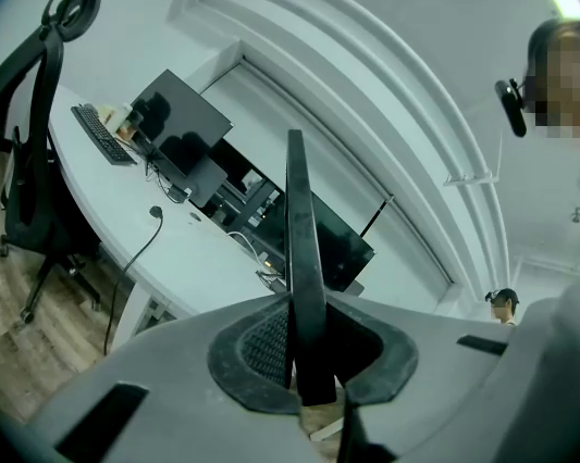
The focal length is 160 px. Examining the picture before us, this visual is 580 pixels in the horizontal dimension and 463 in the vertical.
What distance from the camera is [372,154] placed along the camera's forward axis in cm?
100.6

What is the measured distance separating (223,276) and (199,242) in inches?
6.60

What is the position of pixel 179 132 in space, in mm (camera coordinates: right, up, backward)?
(-558, 473, -643)

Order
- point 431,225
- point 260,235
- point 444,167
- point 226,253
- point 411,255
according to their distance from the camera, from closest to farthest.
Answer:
point 226,253 → point 260,235 → point 444,167 → point 431,225 → point 411,255

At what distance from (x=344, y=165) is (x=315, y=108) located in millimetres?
491

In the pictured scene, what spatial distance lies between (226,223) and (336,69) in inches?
52.33

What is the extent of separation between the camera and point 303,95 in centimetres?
92.5

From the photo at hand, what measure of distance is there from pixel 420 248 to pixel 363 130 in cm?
133.2

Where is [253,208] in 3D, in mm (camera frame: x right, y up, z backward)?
(-268, 167, -1167)

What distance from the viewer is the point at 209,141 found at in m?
0.680

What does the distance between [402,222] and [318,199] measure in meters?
1.080

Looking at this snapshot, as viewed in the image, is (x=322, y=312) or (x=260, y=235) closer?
(x=322, y=312)

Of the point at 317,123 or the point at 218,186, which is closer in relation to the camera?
the point at 218,186

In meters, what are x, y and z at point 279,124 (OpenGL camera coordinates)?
(-0.090, 0.777, -1.047)

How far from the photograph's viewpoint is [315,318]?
0.287 feet

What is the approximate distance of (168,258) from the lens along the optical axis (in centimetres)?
38.6

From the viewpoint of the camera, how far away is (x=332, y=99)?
872 mm

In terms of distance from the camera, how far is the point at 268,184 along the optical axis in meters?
1.151

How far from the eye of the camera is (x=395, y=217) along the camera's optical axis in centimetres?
132.1

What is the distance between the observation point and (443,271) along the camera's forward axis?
5.041 feet

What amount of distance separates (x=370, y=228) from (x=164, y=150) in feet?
4.945

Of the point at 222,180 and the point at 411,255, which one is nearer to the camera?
the point at 222,180

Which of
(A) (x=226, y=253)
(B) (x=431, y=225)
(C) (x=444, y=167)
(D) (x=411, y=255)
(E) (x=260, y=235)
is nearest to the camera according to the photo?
(A) (x=226, y=253)
